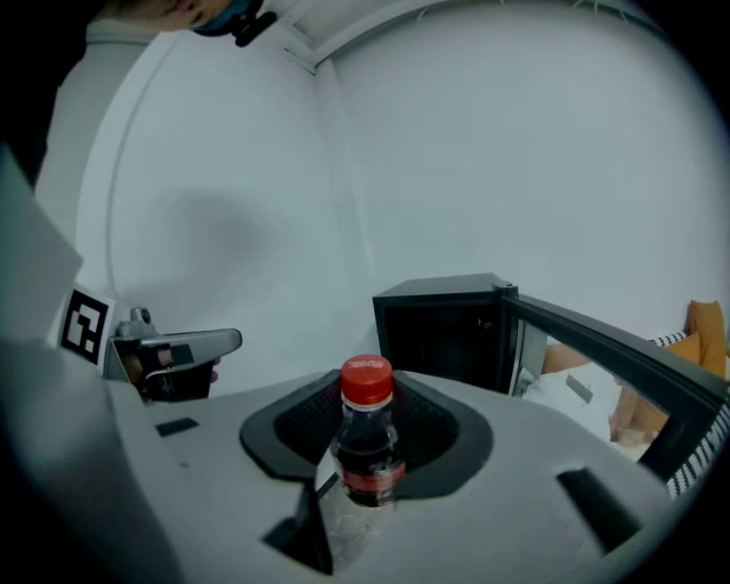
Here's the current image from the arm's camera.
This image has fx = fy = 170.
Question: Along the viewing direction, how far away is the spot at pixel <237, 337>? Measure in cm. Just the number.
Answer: 16.1

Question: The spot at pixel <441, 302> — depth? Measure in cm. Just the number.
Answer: 44.4

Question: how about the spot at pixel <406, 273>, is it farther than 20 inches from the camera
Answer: yes

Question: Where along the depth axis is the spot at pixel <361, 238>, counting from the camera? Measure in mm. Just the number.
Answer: 876

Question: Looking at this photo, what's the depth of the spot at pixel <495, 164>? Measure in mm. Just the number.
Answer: 535

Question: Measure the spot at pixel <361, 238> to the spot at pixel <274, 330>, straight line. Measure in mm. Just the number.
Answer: 594

